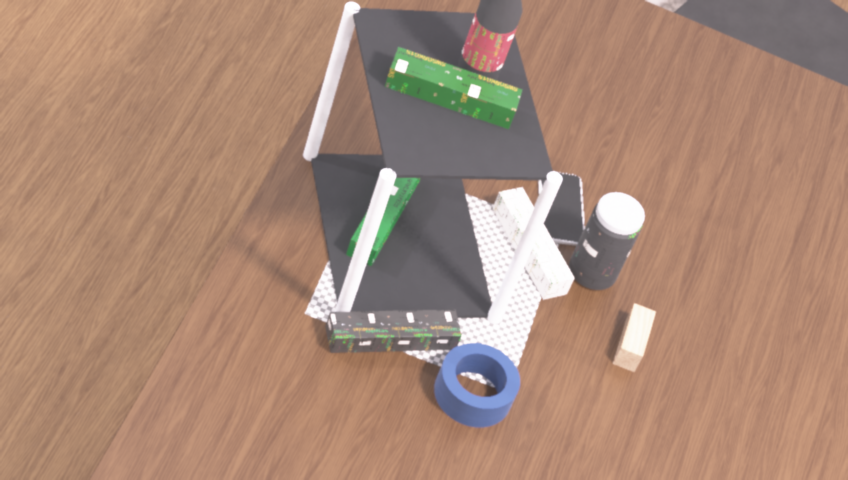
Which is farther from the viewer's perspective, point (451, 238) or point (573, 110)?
point (573, 110)

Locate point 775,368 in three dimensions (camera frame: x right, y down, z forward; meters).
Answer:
(0.538, 0.197, 3.056)

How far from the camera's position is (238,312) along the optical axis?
2.884 m

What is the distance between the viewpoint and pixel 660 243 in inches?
124.63

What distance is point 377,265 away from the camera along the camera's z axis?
2.992 metres

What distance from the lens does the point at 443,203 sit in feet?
10.178

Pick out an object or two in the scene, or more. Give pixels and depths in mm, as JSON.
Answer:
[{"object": "phone", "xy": [566, 211], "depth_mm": 3150}]

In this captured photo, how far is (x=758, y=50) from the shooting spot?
3515mm

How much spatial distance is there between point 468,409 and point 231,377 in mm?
337

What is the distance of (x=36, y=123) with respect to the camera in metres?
4.017

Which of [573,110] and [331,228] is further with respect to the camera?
[573,110]

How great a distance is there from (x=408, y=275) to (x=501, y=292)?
0.153 metres

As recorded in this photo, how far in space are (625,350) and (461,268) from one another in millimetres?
279

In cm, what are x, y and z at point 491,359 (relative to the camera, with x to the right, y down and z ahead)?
(9.7, 17.2, 288.2)

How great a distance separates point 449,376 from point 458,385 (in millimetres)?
19

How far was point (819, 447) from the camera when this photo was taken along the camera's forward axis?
297.8 centimetres

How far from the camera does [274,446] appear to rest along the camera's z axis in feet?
9.033

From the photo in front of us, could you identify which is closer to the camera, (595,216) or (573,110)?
(595,216)
